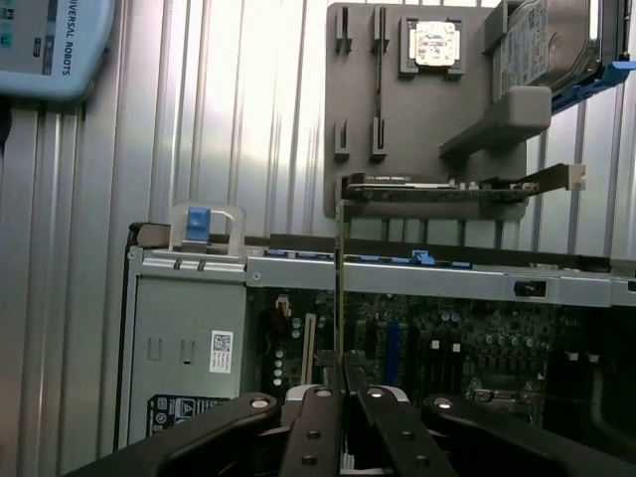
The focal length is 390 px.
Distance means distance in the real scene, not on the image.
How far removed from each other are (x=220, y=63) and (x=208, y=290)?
270 mm

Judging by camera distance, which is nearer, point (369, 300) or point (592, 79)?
point (592, 79)

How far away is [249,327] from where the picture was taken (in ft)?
0.851

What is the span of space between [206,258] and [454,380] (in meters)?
0.282

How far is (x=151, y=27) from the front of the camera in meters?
0.396

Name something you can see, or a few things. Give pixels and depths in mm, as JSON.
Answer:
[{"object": "pale blue housing", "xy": [82, 50], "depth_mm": 357}]

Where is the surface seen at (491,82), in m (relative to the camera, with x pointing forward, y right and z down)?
(0.396, 0.178, -0.164)

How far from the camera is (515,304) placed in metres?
0.388

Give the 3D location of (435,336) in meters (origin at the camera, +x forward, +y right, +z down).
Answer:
(0.383, 0.117, 0.091)

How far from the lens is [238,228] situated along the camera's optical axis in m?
0.265

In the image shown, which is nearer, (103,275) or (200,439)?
(200,439)

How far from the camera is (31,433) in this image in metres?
0.396

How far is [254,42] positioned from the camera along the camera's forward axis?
39.8 cm

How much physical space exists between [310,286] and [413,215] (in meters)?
0.206

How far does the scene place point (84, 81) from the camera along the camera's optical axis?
14.25 inches

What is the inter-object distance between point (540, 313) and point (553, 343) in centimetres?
3.3

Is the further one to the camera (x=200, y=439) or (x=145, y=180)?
(x=145, y=180)

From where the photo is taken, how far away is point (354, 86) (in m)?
0.393
